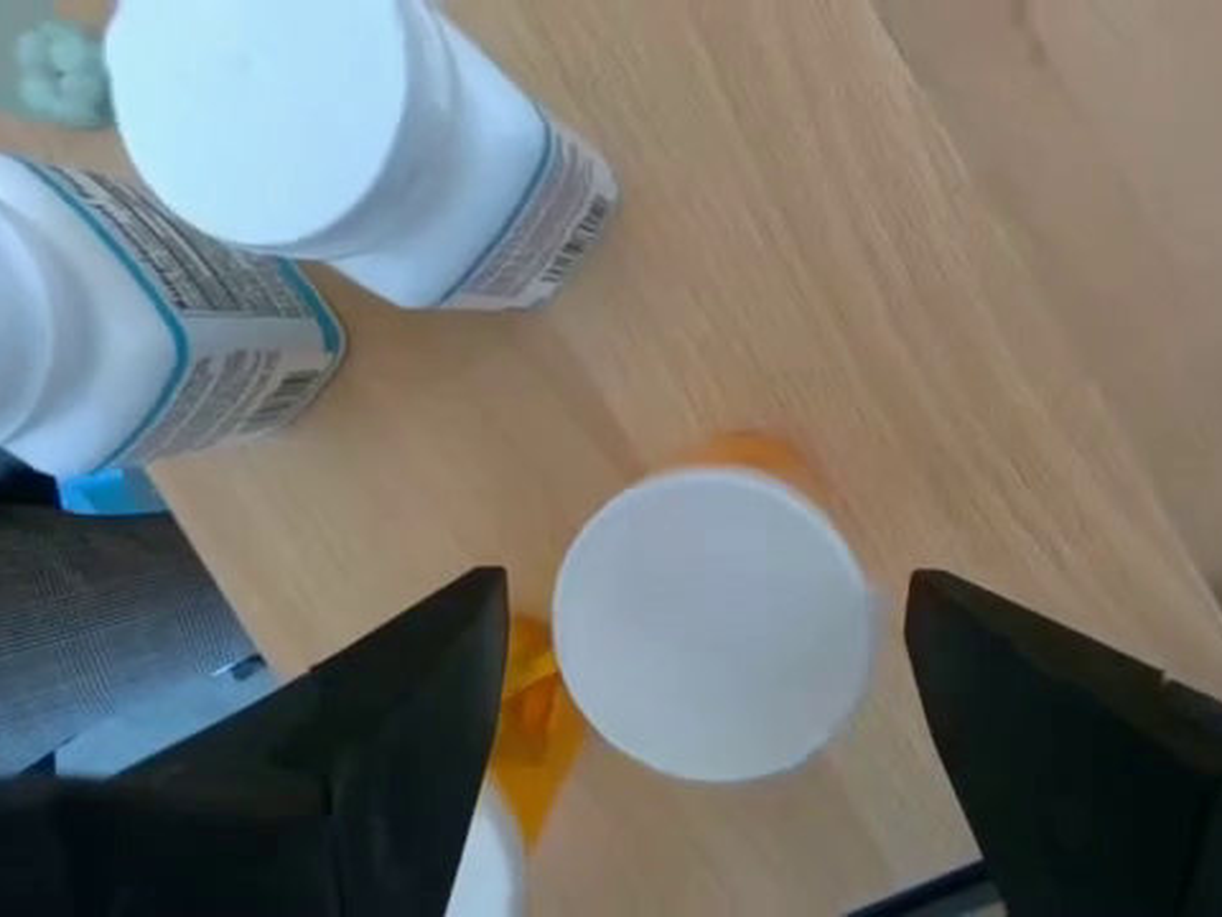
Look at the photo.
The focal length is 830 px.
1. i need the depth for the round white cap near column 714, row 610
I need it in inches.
~4.4 in
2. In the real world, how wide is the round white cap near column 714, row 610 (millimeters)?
~44 mm
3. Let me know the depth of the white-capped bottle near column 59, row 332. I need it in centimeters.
~11.9 cm
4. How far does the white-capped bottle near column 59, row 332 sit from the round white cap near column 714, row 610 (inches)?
~4.0 in
